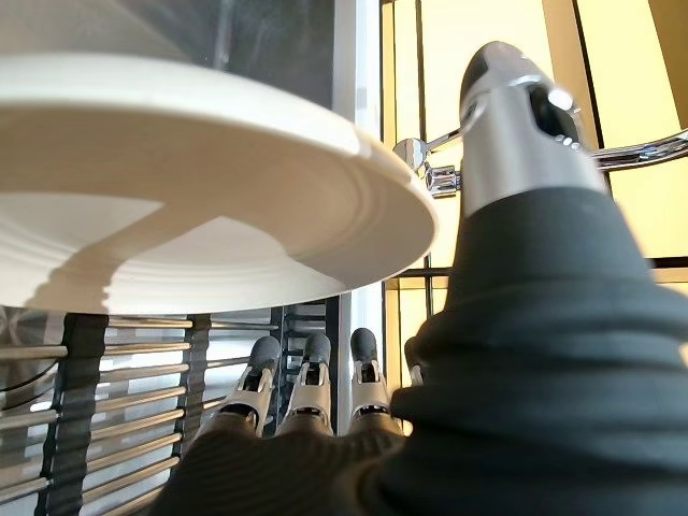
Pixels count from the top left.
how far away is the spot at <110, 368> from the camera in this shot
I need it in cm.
19.7 centimeters.
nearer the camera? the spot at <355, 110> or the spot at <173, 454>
The spot at <173, 454>.
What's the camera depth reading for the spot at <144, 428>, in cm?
21.5 centimeters.
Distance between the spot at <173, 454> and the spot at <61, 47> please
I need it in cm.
38.1 centimeters.
